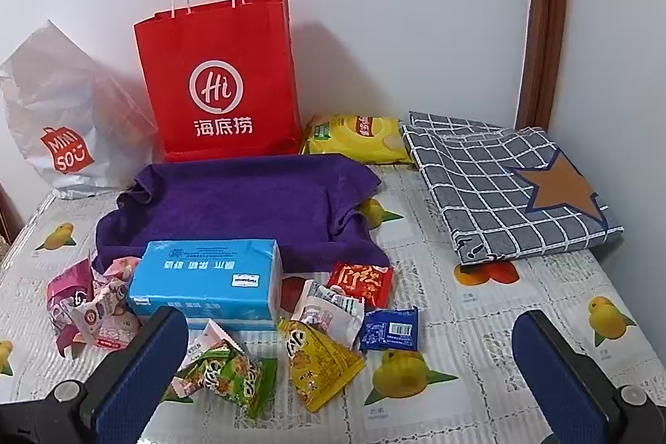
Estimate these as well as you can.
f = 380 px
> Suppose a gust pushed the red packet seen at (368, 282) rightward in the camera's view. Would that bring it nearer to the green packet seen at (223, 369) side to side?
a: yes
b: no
b: no
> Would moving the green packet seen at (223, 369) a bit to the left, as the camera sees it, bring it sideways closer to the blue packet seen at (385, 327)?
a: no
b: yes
a: no
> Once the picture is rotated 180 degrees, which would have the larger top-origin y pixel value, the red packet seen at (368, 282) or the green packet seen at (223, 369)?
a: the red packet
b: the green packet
a: the red packet
